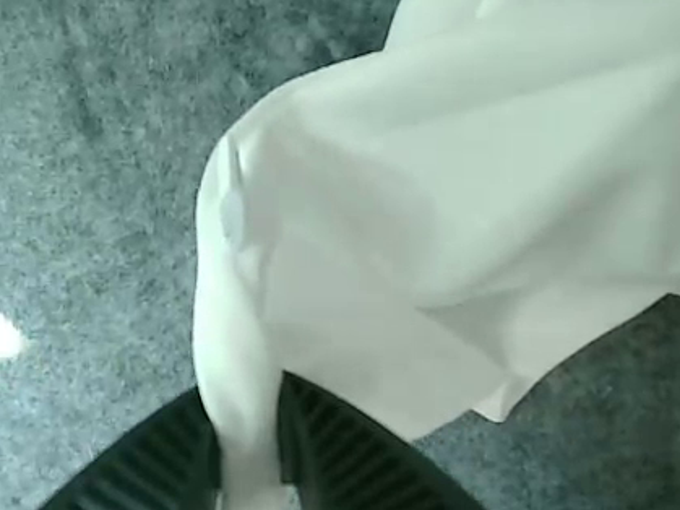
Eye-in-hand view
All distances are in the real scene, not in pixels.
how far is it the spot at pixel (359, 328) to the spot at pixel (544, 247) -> 40 millimetres.
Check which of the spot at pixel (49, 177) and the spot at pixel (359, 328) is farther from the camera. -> The spot at pixel (49, 177).
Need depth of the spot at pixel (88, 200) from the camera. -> 179 millimetres.
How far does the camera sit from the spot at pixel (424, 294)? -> 153 millimetres.
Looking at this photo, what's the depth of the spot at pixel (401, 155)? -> 140 millimetres.
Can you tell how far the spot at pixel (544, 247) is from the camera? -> 147 millimetres.
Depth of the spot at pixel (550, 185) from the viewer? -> 137 millimetres.
